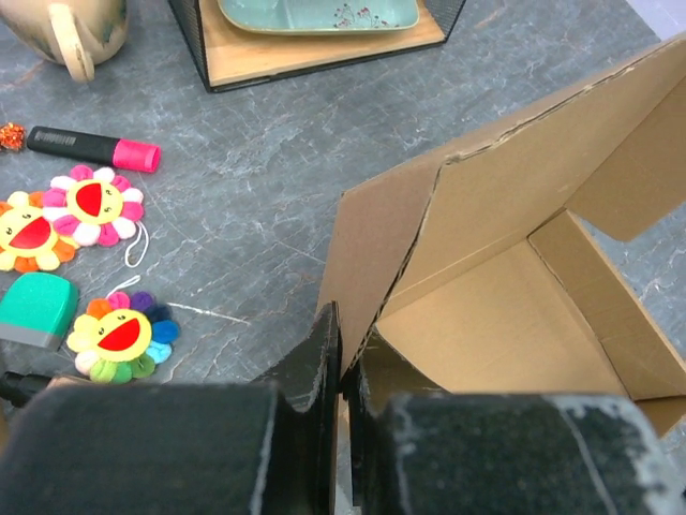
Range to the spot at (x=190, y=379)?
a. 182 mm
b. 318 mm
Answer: b
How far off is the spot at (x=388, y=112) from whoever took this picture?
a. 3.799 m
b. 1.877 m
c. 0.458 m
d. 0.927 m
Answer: c
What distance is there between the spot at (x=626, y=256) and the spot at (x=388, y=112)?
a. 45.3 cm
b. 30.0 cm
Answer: b
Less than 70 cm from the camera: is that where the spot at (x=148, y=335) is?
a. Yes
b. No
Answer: a
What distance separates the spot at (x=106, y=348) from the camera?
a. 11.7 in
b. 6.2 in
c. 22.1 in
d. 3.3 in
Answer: a
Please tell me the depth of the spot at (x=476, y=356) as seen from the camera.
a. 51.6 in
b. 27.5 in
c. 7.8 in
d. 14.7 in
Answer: d
